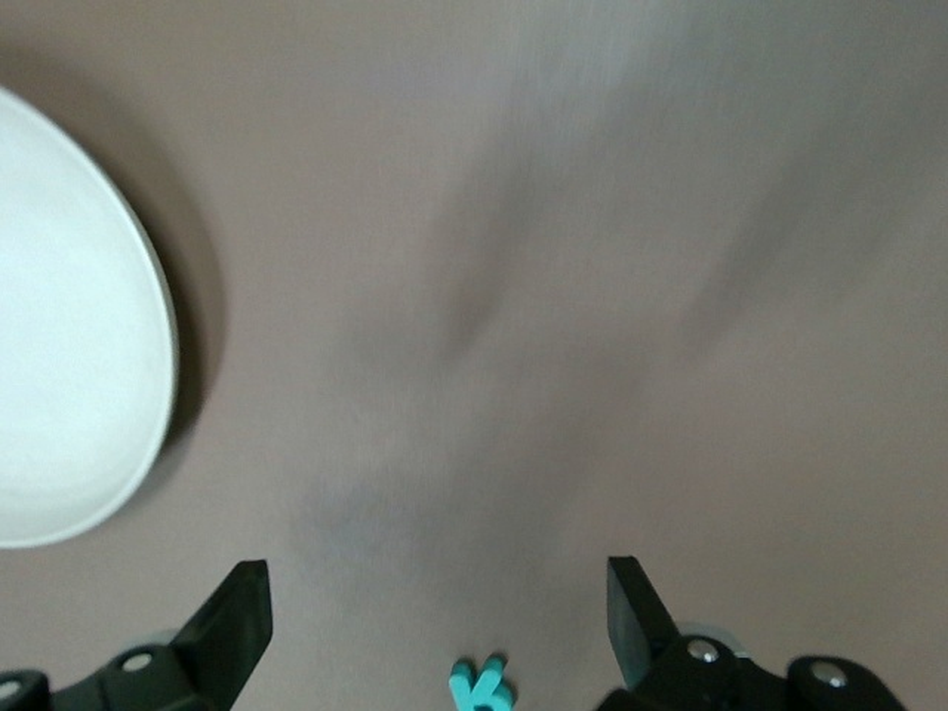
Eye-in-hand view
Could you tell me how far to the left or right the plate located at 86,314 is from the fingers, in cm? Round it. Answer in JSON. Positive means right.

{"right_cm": -16}

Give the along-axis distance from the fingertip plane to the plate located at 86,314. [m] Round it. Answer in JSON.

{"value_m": 0.09}

